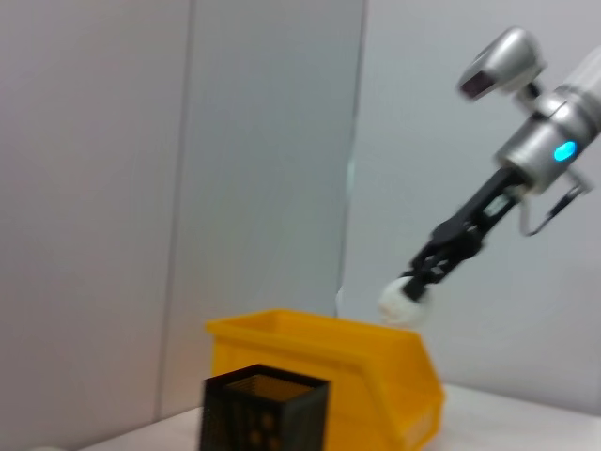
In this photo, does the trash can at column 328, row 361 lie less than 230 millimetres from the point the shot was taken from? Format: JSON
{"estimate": false}
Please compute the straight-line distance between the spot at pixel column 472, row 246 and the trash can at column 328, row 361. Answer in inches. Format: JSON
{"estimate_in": 7.2}
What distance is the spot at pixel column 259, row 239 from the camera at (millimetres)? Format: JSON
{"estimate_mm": 780}
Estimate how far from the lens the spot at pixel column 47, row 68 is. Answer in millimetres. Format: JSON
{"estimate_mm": 496}
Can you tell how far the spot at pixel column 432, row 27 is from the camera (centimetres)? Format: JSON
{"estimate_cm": 93.7}
